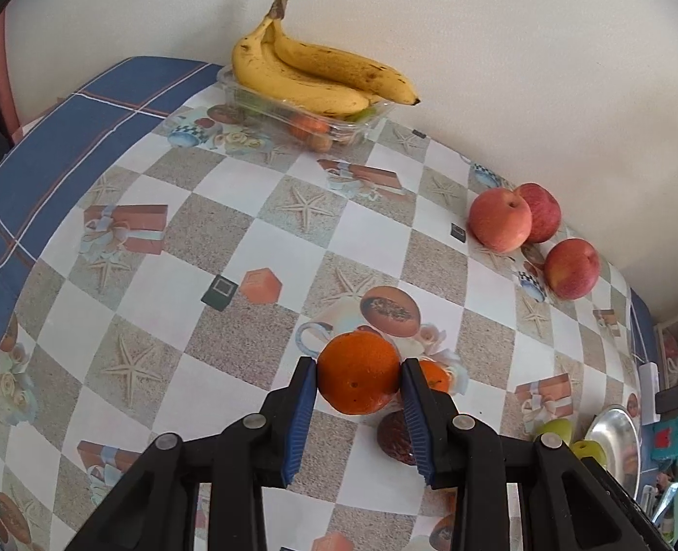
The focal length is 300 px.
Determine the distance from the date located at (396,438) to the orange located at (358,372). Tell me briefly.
It's about 9.1 centimetres.
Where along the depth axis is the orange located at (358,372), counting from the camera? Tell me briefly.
10.9 centimetres, roughly.
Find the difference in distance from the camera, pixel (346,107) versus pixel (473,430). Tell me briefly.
Close to 19.4 centimetres.
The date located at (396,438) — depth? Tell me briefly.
About 16.5 centimetres.
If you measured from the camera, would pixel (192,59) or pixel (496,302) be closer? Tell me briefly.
It looks like pixel (496,302) is nearer.
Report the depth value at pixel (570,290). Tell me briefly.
Estimated at 28.1 centimetres.
